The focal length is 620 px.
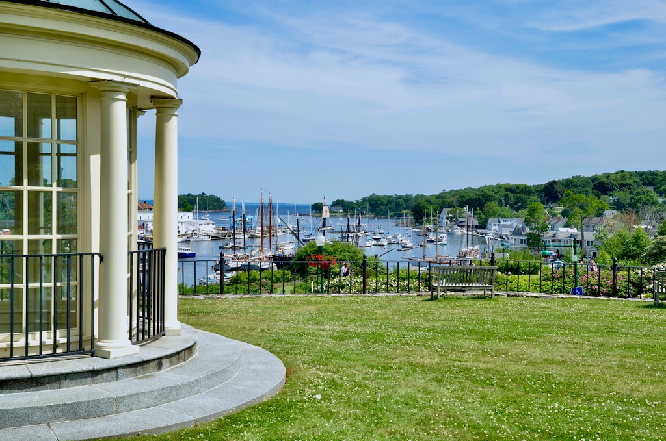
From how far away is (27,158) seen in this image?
6.70 m

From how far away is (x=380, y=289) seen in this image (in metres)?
18.9

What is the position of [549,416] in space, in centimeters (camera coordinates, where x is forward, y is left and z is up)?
(628, -219, -198)

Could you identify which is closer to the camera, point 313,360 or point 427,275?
point 313,360

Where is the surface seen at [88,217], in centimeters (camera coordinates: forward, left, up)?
(706, 278, 3)

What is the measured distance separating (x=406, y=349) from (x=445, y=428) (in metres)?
3.42

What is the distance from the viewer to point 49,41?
6.30 metres

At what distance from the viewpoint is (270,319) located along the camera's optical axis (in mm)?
12008

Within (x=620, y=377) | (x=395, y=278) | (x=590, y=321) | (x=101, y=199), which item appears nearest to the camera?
(x=101, y=199)

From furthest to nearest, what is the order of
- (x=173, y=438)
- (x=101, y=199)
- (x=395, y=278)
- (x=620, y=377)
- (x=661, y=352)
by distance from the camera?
(x=395, y=278) > (x=661, y=352) > (x=620, y=377) > (x=101, y=199) > (x=173, y=438)

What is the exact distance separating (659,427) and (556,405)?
0.99 m

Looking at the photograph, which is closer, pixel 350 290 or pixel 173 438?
pixel 173 438

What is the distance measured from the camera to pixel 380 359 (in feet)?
28.3

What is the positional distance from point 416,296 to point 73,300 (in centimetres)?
1063

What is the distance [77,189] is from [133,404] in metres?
2.53

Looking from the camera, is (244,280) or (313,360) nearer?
(313,360)

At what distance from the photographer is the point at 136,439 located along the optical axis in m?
5.45

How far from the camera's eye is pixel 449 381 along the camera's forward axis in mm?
7547

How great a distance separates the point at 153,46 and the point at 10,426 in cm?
418

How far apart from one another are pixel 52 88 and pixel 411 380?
209 inches

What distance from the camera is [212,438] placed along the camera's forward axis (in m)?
5.51

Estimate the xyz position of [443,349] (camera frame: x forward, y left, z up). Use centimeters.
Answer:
(939, -168, -195)

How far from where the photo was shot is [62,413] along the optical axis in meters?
5.72
